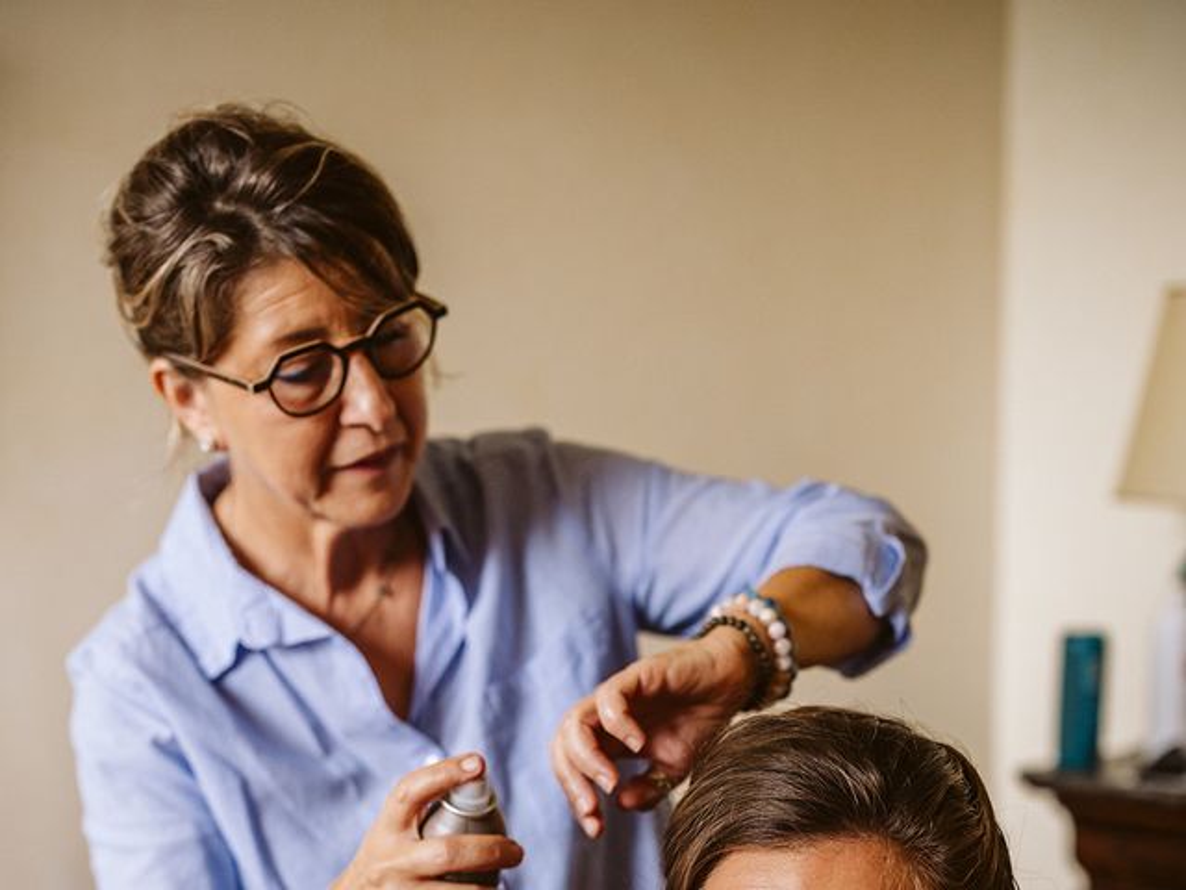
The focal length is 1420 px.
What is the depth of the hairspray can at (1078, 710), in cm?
249.2
